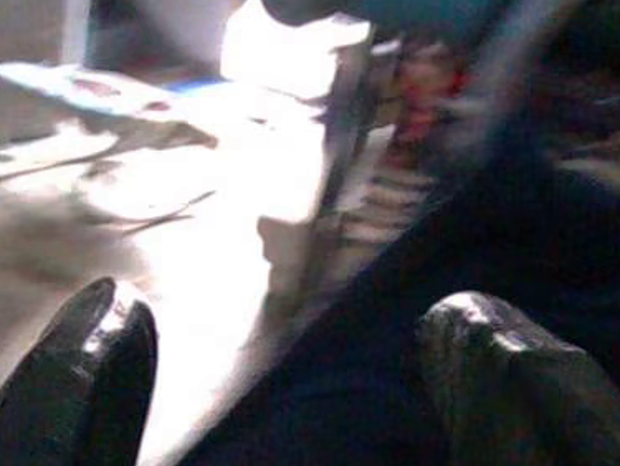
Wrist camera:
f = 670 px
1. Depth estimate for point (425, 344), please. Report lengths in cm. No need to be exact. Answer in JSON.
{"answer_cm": 11}
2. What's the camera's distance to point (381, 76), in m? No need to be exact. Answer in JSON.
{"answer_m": 1.01}
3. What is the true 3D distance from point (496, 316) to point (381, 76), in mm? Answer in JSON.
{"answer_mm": 952}
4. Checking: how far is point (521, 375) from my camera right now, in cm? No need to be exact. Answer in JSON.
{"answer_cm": 8}
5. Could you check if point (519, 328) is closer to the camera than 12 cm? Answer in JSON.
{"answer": true}
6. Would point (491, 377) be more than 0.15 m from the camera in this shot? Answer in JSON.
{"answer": false}
